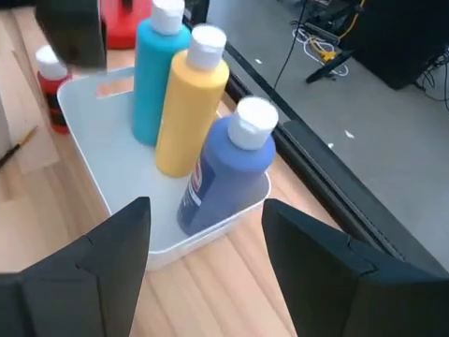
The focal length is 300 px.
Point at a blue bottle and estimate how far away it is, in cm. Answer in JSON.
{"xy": [238, 148], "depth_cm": 19.8}
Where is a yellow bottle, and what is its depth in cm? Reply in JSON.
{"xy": [199, 73], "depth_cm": 24.5}
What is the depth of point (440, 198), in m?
1.564
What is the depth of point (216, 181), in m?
0.213
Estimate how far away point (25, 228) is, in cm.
29.1
